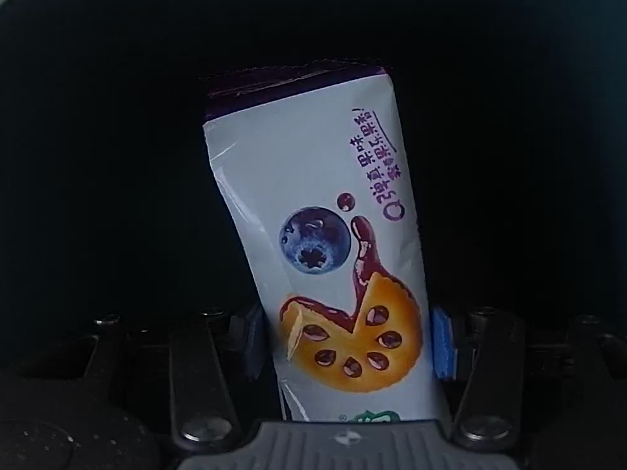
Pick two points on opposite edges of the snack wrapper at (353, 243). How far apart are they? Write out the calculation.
Physical size ≈ 4.3 cm
Edge pixels: (248, 263), (417, 232)
Size in the image = √((417 − 248)² + (263 − 232)²) = 172 px
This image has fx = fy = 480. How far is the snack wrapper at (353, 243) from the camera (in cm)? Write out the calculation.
Distance = focal length × physical size / size in the image = 480 × 4.3 / 172 = 12.0 cm
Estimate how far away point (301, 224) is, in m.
0.115
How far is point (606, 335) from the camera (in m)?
0.087
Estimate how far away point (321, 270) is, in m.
0.117
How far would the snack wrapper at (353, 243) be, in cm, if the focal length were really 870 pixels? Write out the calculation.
Distance = focal length × physical size / size in the image = 870 × 4.3 / 172 = 21.8 cm
